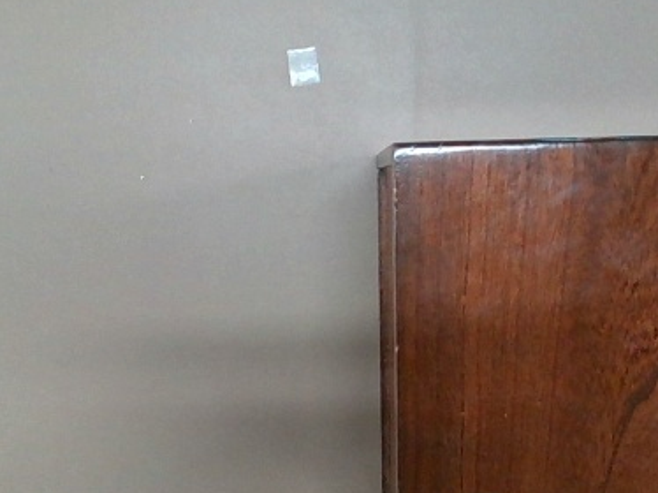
The picture puts pixel 4,310 at a depth of 0.590 meters.
Measured in 3D, the distance from pixel 646,129 to pixel 352,421 is 0.346 meters.
Pixel 102,60 appears at a camera distance of 0.567 meters.
